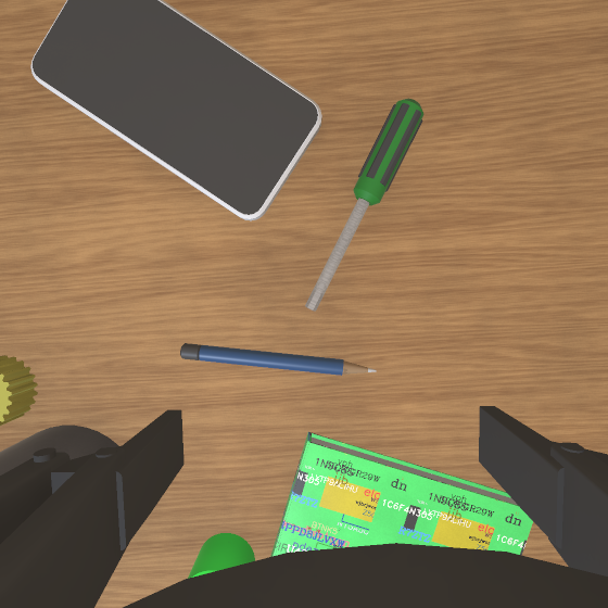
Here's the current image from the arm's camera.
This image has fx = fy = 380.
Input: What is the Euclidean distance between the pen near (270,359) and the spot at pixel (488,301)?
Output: 12.2 cm
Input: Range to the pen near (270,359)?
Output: 20.5 cm
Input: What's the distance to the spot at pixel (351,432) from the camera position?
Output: 21.4 cm
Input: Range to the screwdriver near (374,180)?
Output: 19.2 cm
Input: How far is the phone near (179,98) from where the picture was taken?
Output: 20.1 cm
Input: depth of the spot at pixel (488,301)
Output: 20.8 cm
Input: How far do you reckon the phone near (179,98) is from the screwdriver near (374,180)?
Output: 11.1 cm
